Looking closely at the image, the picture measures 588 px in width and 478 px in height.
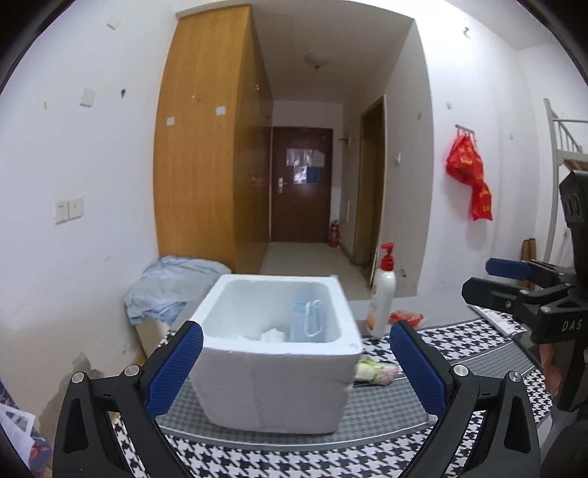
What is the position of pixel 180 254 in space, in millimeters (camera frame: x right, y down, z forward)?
(-799, -10, 1437)

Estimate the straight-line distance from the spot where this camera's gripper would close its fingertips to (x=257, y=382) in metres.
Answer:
0.115

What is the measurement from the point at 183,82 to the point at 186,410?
1724mm

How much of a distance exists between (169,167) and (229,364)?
147.6cm

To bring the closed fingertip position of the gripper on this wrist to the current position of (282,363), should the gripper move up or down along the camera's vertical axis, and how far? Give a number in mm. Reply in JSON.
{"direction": "down", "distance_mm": 61}

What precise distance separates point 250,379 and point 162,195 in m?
1.497

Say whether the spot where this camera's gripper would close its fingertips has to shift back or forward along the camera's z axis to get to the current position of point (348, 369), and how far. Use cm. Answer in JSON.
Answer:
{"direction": "forward", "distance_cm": 6.1}

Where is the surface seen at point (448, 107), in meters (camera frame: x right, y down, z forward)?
(1.058, -1.028, 1.040)

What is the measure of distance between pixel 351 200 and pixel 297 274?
1.366 m

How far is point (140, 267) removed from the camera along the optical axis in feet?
3.910

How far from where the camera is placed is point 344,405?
21.1 cm

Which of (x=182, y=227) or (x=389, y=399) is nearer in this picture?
(x=389, y=399)

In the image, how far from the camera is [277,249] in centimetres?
363.5

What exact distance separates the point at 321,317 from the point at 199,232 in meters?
1.296

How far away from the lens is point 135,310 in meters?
0.968

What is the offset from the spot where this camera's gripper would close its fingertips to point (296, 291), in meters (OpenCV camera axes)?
(0.001, 0.019, 0.207)

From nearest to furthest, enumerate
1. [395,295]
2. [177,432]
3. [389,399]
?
1. [177,432]
2. [389,399]
3. [395,295]

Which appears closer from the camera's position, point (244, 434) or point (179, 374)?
point (179, 374)

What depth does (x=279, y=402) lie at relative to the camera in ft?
0.672

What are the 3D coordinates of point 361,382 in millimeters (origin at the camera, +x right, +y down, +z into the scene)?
(111, 212, 326)

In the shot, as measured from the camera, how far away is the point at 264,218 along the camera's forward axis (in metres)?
3.033

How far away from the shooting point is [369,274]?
262.6cm

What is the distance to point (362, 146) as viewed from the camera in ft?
8.312

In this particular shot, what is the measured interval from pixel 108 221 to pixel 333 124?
3.712m

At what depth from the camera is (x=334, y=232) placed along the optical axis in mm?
3861

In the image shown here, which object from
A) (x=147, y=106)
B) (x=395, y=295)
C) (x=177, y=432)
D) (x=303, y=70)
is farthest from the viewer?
(x=303, y=70)

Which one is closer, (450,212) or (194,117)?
(194,117)
